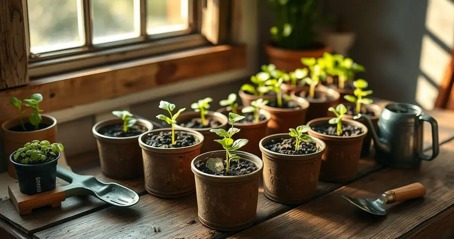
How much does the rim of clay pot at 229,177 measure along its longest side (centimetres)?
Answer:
Approximately 11 centimeters.
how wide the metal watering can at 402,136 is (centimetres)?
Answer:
Approximately 16 centimeters.
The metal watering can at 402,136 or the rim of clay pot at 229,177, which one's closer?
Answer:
The rim of clay pot.
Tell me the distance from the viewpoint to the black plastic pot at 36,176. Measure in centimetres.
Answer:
Approximately 125 centimeters.
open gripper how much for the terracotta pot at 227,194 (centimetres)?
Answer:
Approximately 12 centimeters.
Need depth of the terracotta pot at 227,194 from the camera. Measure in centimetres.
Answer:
Approximately 120 centimeters.
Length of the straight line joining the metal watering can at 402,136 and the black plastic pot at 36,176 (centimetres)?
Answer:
Approximately 67 centimeters.
